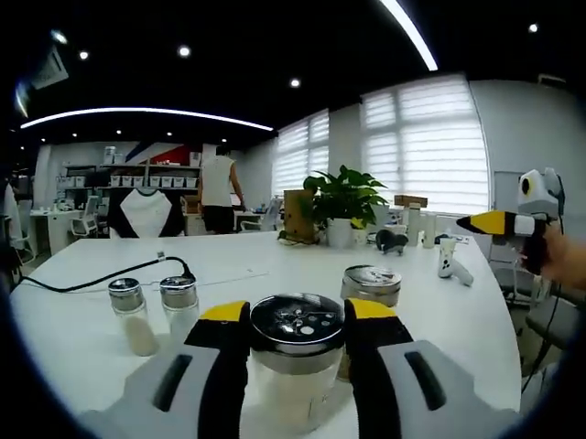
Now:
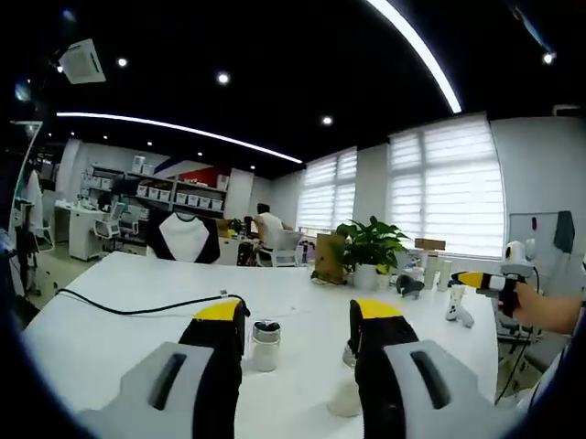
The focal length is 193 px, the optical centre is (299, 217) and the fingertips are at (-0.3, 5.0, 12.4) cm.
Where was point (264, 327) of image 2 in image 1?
[172, 284]
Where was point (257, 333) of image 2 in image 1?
[165, 295]
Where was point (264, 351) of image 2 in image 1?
[178, 320]
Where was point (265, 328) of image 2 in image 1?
[173, 286]
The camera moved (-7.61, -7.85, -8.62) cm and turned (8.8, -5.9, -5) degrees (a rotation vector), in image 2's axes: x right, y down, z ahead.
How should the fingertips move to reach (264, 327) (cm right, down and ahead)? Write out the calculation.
Match in image 1: (172, 284)
Lens distortion: too large to triangulate
Depth: about 25.6 cm
Right of the camera: about -5.3 cm
Down from the camera: about 16.9 cm
From the fingertips = (right, down, depth) - fingertips = (-5.3, 16.9, 25.6) - (-0.3, 5.0, 12.4) = (-5.0, 11.9, 13.2) cm
If I closed now, would that point be between the fingertips? no
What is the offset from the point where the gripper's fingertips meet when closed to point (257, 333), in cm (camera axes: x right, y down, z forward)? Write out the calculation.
Match in image 1: (165, 295)
Lens distortion: too large to triangulate
Depth: about 24.7 cm
Right of the camera: about -6.2 cm
Down from the camera: about 17.5 cm
From the fingertips = (right, down, depth) - fingertips = (-6.2, 17.5, 24.7) - (-0.3, 5.0, 12.4) = (-5.9, 12.5, 12.3) cm
If I closed now, would that point be between the fingertips? no
